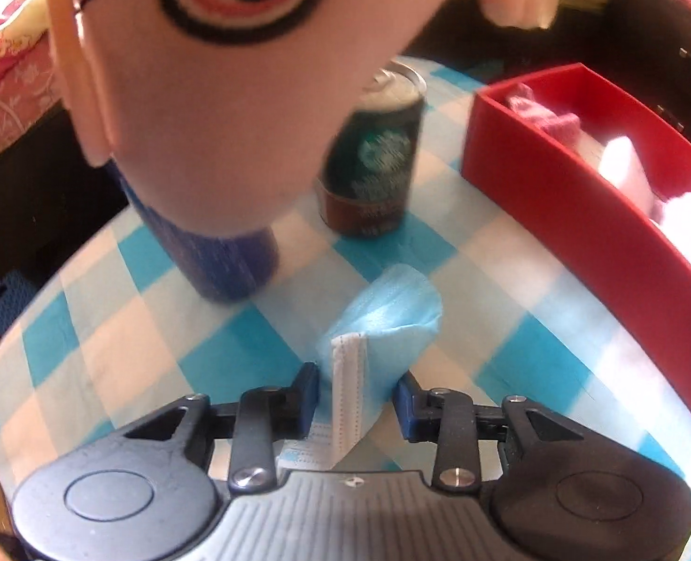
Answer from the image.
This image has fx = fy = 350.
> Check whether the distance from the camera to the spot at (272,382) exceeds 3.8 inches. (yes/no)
Yes
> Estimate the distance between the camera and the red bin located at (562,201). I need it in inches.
6.8
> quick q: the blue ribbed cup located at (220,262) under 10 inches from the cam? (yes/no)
Yes
